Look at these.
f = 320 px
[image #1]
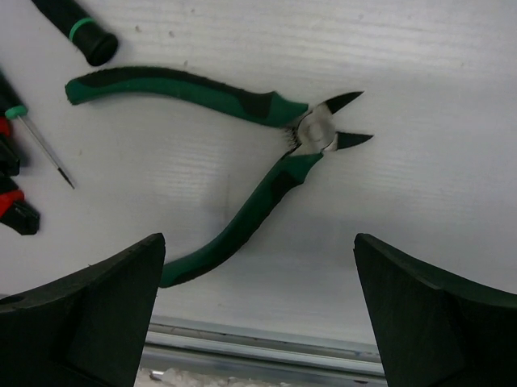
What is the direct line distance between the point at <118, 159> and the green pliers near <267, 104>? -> 9.3 cm
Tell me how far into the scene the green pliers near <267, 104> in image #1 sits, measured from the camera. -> 15.3 cm
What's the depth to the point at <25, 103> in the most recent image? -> 17.8 cm
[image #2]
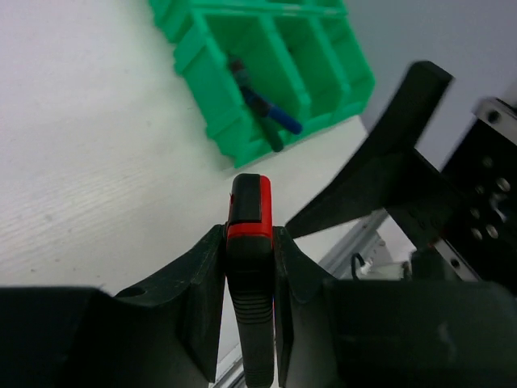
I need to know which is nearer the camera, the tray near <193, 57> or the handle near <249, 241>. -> The handle
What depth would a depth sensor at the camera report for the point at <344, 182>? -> 17.7 cm
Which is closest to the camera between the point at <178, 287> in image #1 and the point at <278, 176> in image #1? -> The point at <278, 176> in image #1
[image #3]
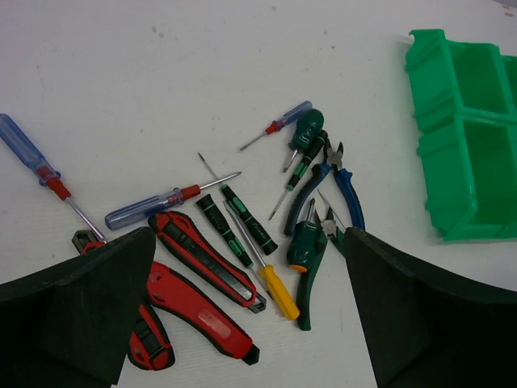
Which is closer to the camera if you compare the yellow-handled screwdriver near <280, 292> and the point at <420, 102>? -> The yellow-handled screwdriver near <280, 292>
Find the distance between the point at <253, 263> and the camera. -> 36.7 cm
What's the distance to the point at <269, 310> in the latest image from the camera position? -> 36.8 cm
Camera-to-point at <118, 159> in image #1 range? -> 18.2 cm
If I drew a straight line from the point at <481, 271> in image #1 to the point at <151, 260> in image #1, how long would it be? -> 17.8 cm
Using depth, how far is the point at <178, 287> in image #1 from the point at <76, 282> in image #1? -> 11.4 cm
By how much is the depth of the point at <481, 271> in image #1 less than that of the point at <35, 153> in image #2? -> 9.3 cm
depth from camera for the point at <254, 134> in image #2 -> 40.6 cm
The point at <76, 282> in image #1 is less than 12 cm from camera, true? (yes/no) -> Yes
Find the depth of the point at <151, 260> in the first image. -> 13.4 cm
